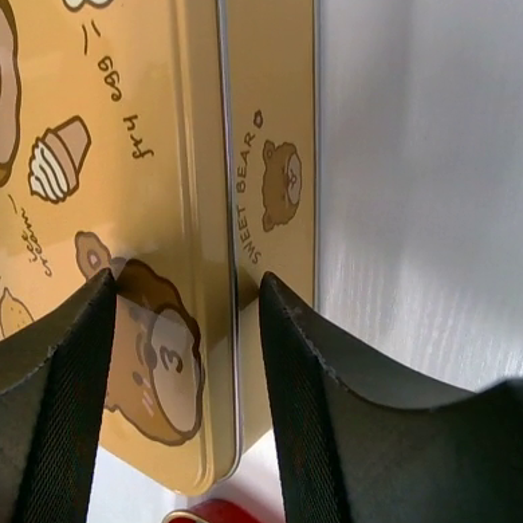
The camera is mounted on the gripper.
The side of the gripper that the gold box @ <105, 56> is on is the left.
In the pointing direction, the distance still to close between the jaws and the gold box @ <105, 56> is 29 millimetres.
